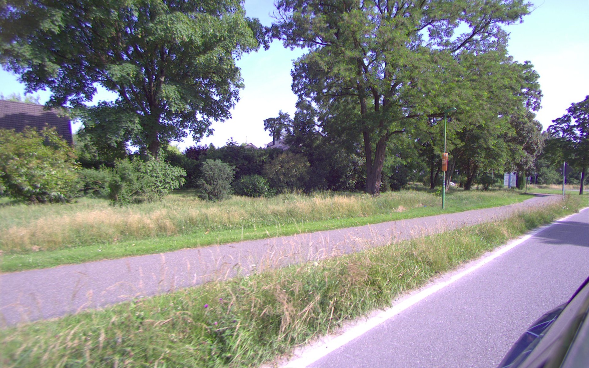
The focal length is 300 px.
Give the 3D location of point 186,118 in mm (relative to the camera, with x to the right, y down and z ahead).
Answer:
(-7355, -4239, 21602)

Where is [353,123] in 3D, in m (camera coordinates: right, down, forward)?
(3.89, -3.39, 18.79)

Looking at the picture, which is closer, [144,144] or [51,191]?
[51,191]

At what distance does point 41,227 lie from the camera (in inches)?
251

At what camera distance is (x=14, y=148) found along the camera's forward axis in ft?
34.3

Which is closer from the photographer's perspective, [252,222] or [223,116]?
[252,222]

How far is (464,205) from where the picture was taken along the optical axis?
17.5 meters

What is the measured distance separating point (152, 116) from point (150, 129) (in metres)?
1.19

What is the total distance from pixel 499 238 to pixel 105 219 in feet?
31.2

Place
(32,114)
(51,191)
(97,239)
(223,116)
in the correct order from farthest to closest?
1. (32,114)
2. (223,116)
3. (51,191)
4. (97,239)

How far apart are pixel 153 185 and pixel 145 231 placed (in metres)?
8.06

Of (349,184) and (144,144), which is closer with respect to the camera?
(144,144)

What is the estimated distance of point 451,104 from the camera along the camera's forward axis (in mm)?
15448

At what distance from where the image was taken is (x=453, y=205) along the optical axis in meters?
17.3

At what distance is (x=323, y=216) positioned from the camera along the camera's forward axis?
10.7m

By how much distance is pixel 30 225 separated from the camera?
640 centimetres

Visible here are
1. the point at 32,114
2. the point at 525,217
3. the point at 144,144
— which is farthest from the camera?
the point at 32,114

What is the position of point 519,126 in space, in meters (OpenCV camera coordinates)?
(21.44, -4.88, 28.47)

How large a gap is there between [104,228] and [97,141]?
12.8 meters

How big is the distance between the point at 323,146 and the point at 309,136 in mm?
2388

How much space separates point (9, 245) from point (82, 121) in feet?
35.5

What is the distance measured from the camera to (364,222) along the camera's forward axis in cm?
1032

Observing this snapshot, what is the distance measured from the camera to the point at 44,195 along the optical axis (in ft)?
38.1
